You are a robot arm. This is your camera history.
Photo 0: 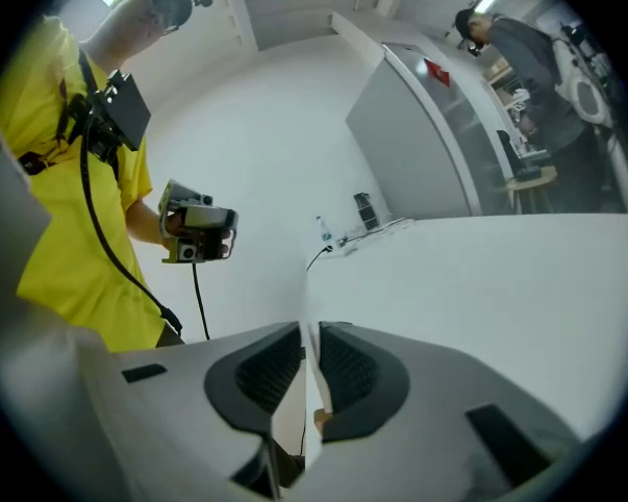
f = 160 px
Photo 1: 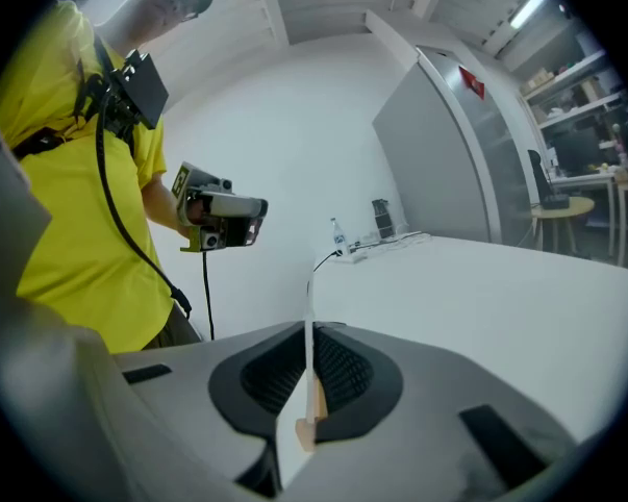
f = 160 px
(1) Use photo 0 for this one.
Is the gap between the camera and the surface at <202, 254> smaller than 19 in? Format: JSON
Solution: {"result": true}
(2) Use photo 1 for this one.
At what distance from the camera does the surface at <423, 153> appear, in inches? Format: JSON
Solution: {"result_in": 22.1}
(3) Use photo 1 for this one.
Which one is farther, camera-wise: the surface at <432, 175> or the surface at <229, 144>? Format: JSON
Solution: {"result": "surface at <229, 144>"}
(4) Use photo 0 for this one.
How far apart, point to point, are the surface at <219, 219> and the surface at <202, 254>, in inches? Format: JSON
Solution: {"result_in": 4.1}
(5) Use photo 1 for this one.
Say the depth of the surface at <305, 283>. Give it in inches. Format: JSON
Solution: {"result_in": 41.3}
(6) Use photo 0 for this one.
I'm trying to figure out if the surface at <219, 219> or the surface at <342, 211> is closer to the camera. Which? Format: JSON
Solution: {"result": "surface at <219, 219>"}
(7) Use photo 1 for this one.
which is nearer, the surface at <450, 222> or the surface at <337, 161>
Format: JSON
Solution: {"result": "surface at <450, 222>"}
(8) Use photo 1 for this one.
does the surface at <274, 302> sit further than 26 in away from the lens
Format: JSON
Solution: {"result": true}
